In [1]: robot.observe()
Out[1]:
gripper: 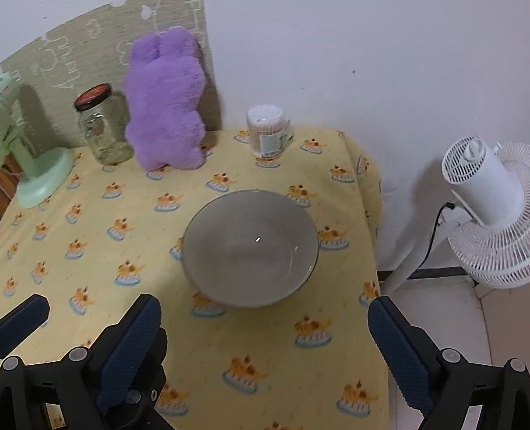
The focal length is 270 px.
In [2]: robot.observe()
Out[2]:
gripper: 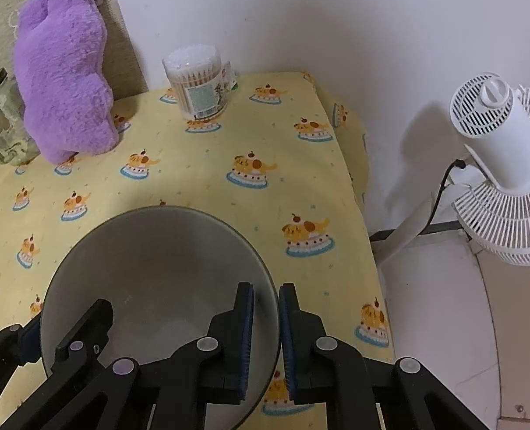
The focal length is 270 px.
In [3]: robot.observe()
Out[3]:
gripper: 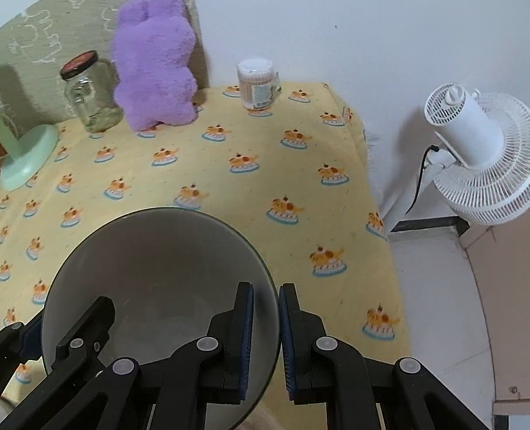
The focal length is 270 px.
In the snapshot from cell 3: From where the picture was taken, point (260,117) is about 39.9 cm away.
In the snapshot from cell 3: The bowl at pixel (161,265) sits 15.3 cm from the camera.
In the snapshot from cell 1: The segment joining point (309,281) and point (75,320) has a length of 30.0 cm.
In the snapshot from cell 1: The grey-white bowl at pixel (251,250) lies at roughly 28.8 cm from the camera.
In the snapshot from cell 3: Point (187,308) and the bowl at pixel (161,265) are 3.1 cm apart.
